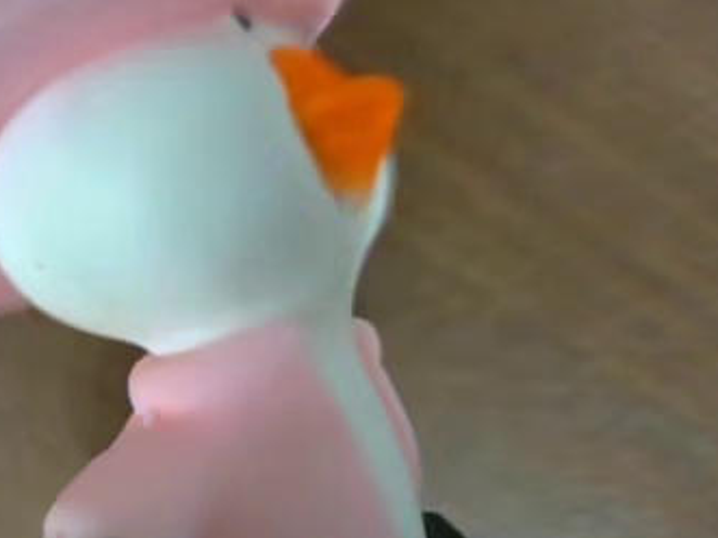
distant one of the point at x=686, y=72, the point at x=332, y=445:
point at x=686, y=72
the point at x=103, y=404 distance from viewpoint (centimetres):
12.2
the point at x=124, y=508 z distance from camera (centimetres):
7.8
